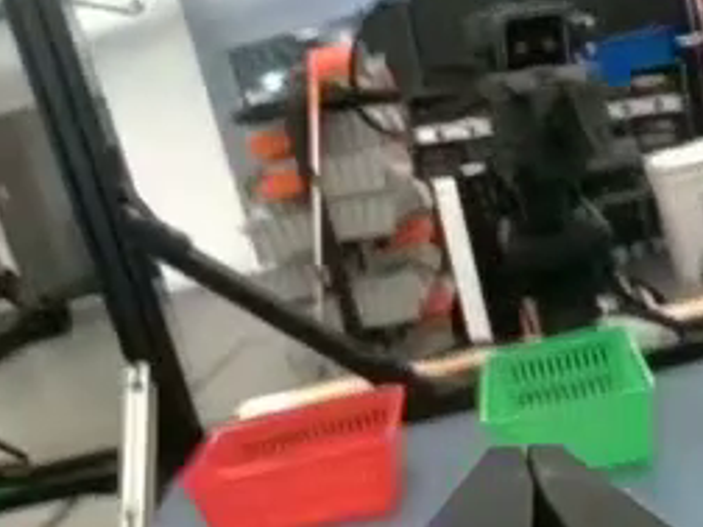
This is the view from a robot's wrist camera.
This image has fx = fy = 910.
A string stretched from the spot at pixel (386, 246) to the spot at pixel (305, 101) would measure 53.3 centimeters.
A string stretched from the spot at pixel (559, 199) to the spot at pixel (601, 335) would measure 11.3 centimeters.
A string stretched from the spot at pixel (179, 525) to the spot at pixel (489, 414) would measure 24.7 centimeters.
